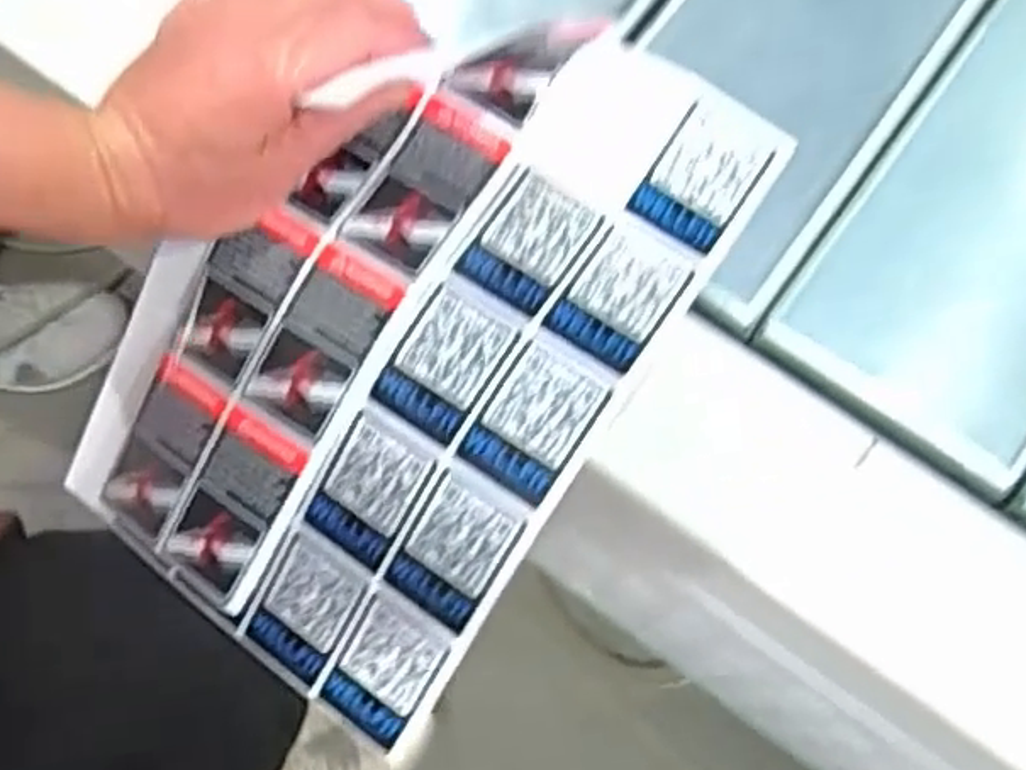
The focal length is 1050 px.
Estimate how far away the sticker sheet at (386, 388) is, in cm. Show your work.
Endpoints: (605, 30), (218, 626)
True span ≈ 25.5 cm
Span in the image = √((605 - 218)² + (626 - 30)²) = 711 px
Distance = focal length × true span / span in the image = 1050 × 25.5 / 711 = 37.7 cm
